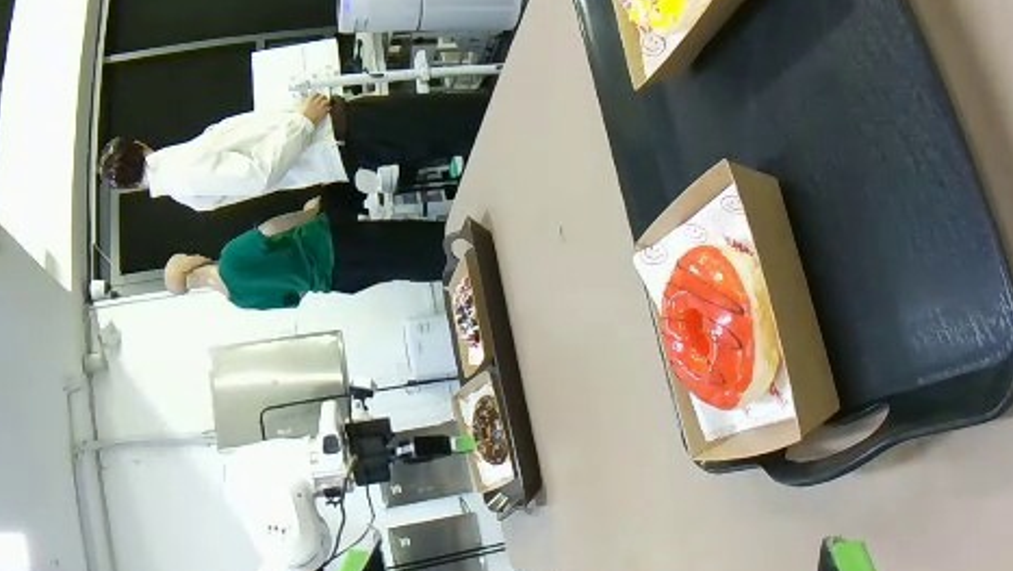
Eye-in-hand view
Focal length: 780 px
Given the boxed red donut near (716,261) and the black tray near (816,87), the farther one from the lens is the boxed red donut.
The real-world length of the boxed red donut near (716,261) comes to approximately 148 mm.
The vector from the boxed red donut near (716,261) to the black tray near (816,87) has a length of 107 mm.
